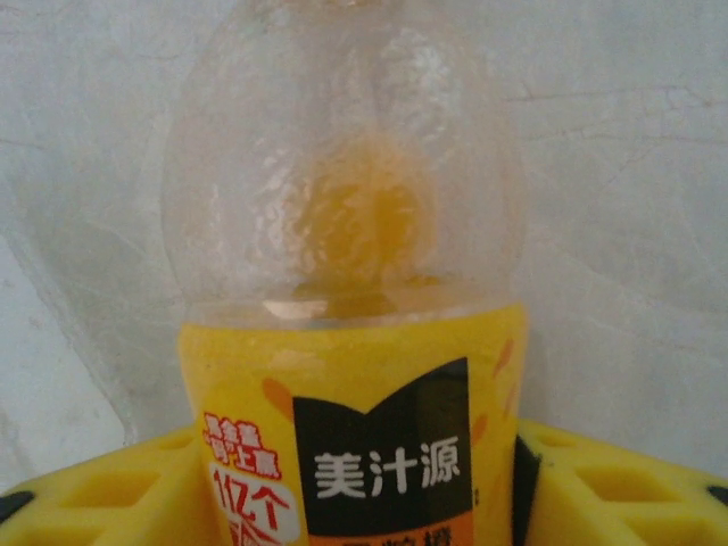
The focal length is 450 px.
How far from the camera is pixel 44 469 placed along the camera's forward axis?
0.131 meters

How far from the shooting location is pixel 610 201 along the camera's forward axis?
4.21 inches

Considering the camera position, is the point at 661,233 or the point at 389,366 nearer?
the point at 389,366

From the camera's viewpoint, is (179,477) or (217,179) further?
(217,179)

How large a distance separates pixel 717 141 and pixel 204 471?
0.130 m

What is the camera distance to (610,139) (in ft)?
0.348

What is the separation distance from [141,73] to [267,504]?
114 millimetres

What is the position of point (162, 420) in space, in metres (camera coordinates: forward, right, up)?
(0.126, -0.056, -0.041)

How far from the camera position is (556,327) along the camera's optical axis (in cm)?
11.0

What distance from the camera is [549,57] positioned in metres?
0.107

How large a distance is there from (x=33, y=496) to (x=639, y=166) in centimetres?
13.4

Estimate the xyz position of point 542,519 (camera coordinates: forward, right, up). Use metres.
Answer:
(0.070, 0.029, -0.039)

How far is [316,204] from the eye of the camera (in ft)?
0.299

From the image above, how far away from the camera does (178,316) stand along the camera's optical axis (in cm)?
12.3

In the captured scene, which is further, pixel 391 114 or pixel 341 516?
pixel 391 114

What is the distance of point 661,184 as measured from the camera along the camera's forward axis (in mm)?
105

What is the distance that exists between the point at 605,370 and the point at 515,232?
0.041 meters

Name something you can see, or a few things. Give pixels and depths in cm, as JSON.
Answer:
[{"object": "orange-label bottle", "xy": [354, 398], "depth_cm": 5.9}]
